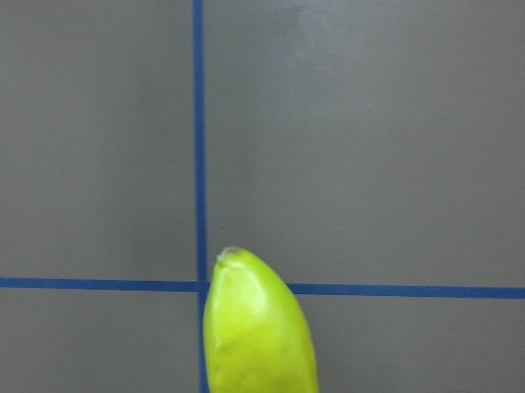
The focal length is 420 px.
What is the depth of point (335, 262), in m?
0.38
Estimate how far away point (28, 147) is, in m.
0.42
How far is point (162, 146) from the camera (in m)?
0.40
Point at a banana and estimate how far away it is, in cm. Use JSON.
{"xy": [262, 372], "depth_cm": 12.0}
